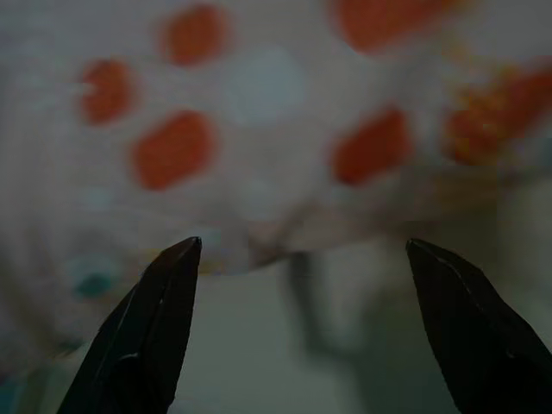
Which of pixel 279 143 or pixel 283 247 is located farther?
pixel 283 247

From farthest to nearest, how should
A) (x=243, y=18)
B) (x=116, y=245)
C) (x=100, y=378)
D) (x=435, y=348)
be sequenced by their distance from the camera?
(x=116, y=245) > (x=243, y=18) > (x=435, y=348) > (x=100, y=378)

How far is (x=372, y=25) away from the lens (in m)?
0.107

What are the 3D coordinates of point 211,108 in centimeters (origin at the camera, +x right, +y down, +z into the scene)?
(-2.3, -3.3, 12.2)

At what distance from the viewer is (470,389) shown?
0.077m

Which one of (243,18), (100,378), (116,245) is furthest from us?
(116,245)

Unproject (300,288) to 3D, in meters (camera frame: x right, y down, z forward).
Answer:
(0.012, 0.045, 0.181)

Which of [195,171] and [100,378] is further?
[195,171]

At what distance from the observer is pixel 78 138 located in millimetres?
135

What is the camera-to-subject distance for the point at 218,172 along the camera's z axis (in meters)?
0.129

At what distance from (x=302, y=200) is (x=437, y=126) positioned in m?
0.053

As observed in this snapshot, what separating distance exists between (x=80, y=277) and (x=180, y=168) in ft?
0.281

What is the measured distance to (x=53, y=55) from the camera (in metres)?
0.133

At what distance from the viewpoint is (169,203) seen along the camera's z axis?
13.7cm

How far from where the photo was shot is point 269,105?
0.118 metres

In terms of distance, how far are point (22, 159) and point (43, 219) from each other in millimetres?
26

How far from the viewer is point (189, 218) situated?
0.140m

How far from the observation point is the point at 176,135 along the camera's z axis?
0.127 m

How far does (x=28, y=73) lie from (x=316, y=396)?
0.610 ft

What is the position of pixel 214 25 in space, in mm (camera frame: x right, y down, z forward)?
(-21, -59, 117)

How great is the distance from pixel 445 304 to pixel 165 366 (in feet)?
0.227

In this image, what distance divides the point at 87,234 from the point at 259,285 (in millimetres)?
89
